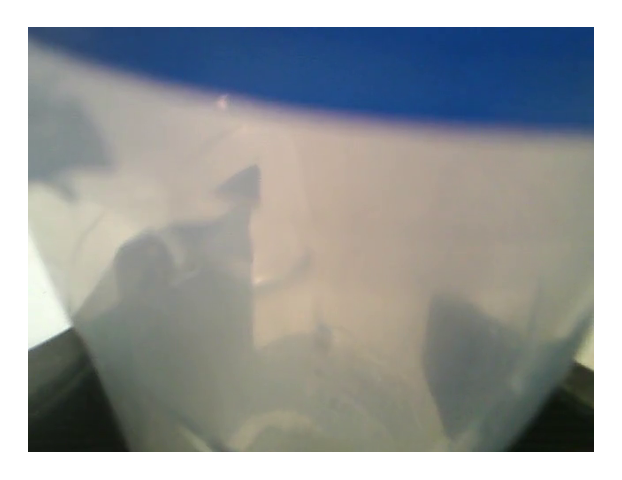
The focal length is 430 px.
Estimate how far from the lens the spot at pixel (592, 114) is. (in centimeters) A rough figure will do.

27

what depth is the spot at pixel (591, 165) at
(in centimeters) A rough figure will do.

26

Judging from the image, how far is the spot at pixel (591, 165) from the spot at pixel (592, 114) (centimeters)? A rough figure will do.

3

